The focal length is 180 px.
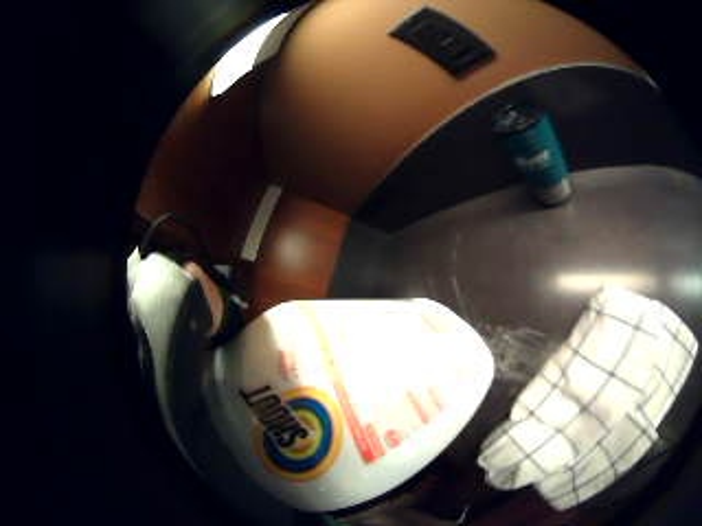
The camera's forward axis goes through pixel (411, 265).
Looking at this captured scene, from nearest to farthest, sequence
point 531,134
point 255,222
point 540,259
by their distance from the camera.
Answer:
1. point 531,134
2. point 540,259
3. point 255,222

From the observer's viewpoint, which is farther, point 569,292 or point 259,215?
point 259,215

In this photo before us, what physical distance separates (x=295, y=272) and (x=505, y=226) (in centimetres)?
70.6

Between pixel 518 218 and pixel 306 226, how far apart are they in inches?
27.69

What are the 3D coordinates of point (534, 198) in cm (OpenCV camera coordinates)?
(26.2, -14.3, 30.9)

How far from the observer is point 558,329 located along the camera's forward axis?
0.638 ft

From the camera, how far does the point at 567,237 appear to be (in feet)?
0.735

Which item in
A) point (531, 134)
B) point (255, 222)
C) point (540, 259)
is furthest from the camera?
point (255, 222)

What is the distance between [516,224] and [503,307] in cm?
16.9

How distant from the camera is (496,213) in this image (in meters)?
0.380

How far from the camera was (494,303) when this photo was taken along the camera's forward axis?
1.002 feet

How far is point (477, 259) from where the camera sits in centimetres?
37.9

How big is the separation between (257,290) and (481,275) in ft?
2.447

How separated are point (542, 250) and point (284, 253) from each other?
78.1 centimetres

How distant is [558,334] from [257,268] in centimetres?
86.5

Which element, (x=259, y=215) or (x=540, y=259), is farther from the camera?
(x=259, y=215)

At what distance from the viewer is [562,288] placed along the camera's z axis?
213 mm

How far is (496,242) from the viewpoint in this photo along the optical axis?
0.352 meters

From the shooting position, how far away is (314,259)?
0.641 m

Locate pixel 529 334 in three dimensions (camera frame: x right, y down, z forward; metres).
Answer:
(0.189, 0.111, 0.233)

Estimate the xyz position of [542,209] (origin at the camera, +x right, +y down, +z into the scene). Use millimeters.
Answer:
(260, -111, 283)

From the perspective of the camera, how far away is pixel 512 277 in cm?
29.6
